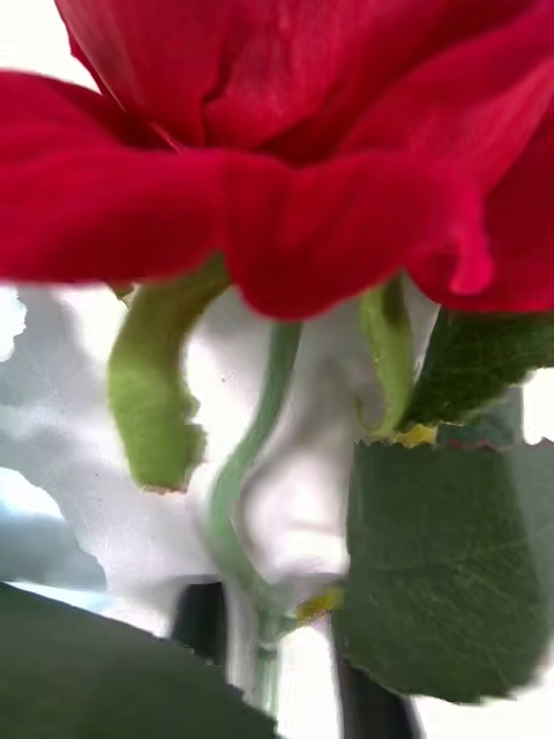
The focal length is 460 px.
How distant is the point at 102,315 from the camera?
0.088m

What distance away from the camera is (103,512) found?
9.9 centimetres

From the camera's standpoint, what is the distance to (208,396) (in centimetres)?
9.2

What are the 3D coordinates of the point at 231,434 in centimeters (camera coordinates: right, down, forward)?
(-0.8, 1.3, 9.3)

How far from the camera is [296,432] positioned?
9.2cm

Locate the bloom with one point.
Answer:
(287,173)

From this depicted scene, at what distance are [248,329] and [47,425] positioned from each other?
4.7cm

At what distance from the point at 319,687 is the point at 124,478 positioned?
2.55 inches

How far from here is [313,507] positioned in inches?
3.75

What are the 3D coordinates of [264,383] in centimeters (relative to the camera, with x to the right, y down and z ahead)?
(-0.1, 0.3, 9.0)

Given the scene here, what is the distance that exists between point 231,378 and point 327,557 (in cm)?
4.3

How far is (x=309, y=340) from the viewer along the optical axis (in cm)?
8.7

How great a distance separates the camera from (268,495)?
9.6cm

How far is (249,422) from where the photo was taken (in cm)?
9.3

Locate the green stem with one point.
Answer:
(269, 648)
